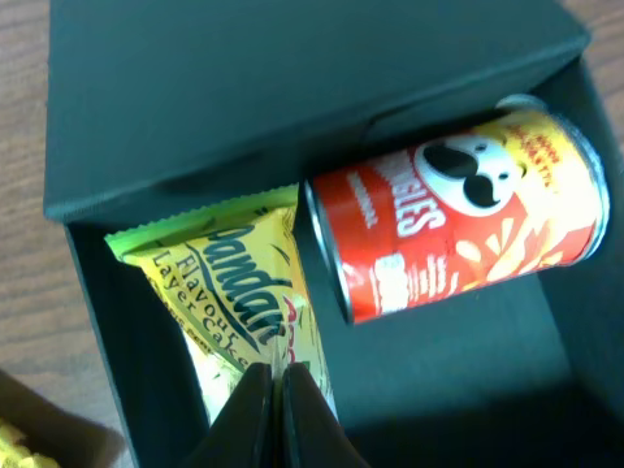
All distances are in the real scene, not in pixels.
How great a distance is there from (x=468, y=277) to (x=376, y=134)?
6.6 centimetres

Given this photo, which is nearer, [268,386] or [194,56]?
[268,386]

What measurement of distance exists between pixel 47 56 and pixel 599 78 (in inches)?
11.92

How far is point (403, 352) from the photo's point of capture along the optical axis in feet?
0.732

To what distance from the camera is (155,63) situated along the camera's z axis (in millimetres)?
168

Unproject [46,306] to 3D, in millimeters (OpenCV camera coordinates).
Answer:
(-145, 39, 218)

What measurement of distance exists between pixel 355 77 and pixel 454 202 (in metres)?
0.058

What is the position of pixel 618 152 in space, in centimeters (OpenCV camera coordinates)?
(10.6, -2.8, 15.5)

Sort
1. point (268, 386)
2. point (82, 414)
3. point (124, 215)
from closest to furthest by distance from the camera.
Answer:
point (268, 386)
point (124, 215)
point (82, 414)

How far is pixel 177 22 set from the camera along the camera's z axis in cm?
17.9

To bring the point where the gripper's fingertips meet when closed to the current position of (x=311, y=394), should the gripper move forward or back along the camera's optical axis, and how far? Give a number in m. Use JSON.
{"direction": "back", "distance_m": 0.019}

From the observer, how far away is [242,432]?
6.2 cm

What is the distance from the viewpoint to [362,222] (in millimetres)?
157

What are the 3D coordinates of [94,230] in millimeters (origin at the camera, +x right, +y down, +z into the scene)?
(-87, -1, 160)

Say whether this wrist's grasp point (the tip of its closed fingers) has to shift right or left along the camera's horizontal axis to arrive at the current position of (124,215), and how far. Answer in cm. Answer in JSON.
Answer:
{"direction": "left", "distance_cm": 6.4}

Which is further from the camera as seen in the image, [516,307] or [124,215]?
[516,307]

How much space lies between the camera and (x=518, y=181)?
0.160m

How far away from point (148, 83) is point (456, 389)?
206 mm

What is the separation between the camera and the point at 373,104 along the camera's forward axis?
5.86 inches

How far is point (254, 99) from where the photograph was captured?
6.06 inches

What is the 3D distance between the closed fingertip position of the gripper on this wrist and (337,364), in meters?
0.133

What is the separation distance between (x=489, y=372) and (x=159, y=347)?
0.547 ft

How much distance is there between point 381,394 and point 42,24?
0.907 feet

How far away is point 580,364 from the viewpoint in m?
0.218

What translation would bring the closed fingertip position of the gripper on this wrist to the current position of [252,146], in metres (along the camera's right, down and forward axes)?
(-0.011, -0.064, 0.052)

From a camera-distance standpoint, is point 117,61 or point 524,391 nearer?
point 117,61

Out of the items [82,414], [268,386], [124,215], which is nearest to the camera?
[268,386]
